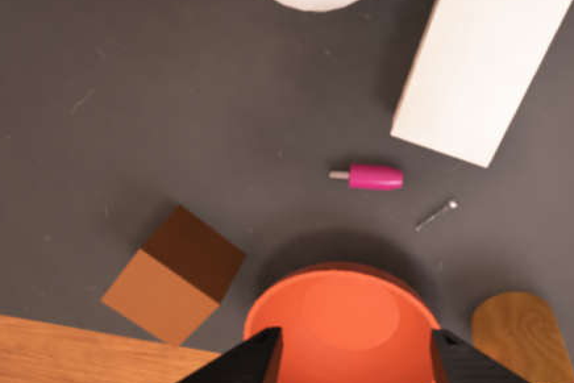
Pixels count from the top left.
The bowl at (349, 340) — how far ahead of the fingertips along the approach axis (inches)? Around 4.8 in
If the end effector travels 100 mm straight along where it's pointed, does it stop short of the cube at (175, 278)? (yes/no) No
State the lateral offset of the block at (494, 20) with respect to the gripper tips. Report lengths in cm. Right by 5.0 cm
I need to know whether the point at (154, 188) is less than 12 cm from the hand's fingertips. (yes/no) No
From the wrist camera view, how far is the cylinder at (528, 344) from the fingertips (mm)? Around 121 mm
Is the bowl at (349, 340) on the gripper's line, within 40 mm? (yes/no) No
